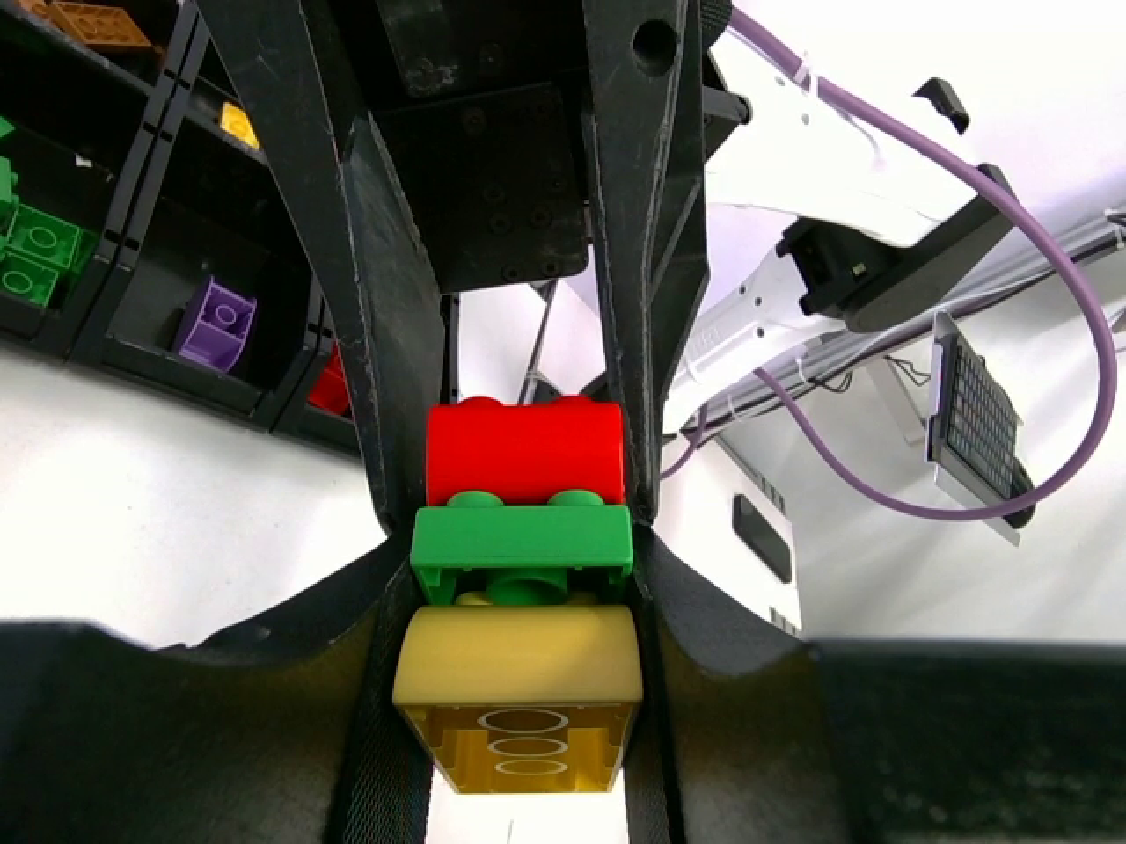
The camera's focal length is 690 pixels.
Operator: Consider two claims. First: the green lego at column 525, row 549 is farther from the lens than the purple lego at column 217, row 320. Second: the purple lego at column 217, row 320 is farther from the lens than the green lego at column 525, row 549. Which one is wrong, the second claim or the first claim?
Robot: The first claim.
Operator: Would pushing the purple lego at column 217, row 320 to the left, as seen from the camera, move it toward the green lego at column 525, row 549?
Robot: No.
Operator: With view-space z negative in front of the camera, would the purple lego at column 217, row 320 or the green lego at column 525, row 549 have a z of greater magnitude? Answer the green lego at column 525, row 549 or the purple lego at column 217, row 320.
Robot: The purple lego.
Operator: Shove the yellow lego at column 518, row 695 away from the purple lego at column 217, row 320: does it go left or right in this picture?
Robot: Right.
